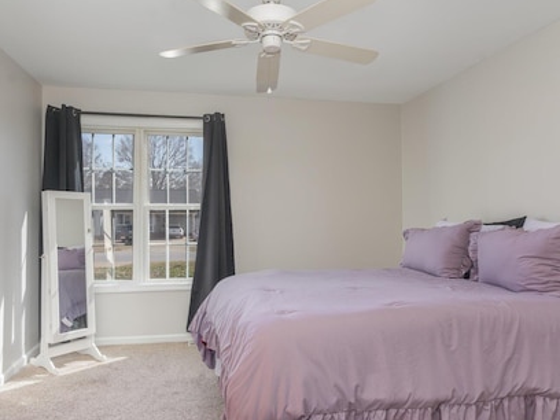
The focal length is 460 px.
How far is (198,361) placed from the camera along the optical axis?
3.87 metres

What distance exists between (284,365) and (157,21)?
7.69 feet

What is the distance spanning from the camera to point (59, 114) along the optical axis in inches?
167

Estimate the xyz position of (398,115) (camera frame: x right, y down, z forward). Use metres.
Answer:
(1.31, -1.03, 5.08)

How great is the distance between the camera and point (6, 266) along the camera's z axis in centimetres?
349

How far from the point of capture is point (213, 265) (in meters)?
4.39

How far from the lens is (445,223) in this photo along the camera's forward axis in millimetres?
3715

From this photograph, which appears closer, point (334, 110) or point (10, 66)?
point (10, 66)

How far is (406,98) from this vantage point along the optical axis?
15.8 ft

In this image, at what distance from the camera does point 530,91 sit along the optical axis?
126 inches

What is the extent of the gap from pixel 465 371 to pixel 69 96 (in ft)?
13.6

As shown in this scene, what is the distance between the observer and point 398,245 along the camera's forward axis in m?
5.04

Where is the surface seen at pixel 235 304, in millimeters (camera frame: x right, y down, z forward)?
(-235, 495, 2382)

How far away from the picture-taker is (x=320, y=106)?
4.89 m

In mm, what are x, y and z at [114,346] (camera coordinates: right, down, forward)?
(-1600, 1322, 4364)

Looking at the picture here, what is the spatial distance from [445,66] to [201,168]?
97.7 inches

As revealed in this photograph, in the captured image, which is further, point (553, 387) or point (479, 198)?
point (479, 198)

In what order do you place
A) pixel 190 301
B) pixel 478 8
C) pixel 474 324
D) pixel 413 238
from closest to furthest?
pixel 474 324
pixel 478 8
pixel 413 238
pixel 190 301

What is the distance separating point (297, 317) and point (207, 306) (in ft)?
4.32

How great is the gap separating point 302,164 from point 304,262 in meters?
1.04

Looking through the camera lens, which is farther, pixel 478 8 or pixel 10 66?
pixel 10 66

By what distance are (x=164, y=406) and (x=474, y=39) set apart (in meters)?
3.29

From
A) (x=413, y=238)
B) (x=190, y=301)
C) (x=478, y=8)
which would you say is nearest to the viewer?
(x=478, y=8)
